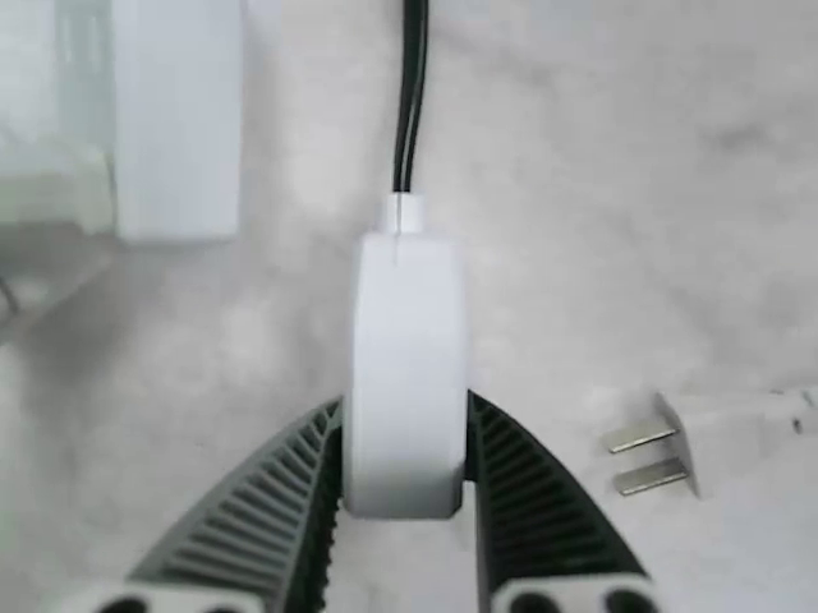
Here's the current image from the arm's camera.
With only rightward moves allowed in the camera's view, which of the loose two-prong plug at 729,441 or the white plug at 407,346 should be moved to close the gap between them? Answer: the white plug
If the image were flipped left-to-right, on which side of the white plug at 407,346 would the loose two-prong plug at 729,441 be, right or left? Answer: left
